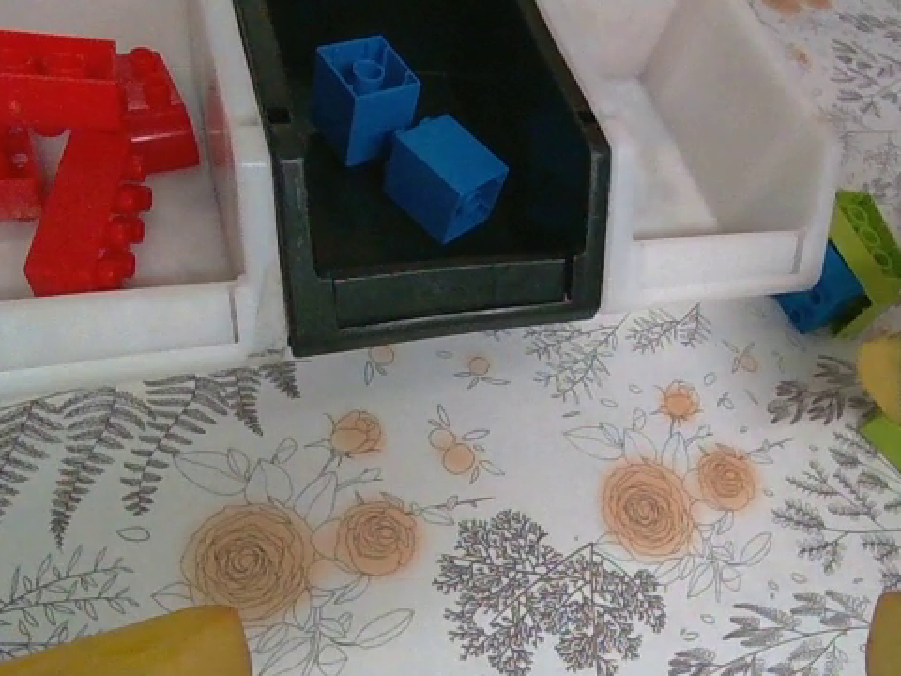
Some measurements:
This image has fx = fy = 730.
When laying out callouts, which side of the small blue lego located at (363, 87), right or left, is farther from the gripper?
Left
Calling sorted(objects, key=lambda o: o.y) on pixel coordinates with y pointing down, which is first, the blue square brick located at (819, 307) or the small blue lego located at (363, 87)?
The small blue lego
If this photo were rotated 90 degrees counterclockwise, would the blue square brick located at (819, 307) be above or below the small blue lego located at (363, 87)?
Above
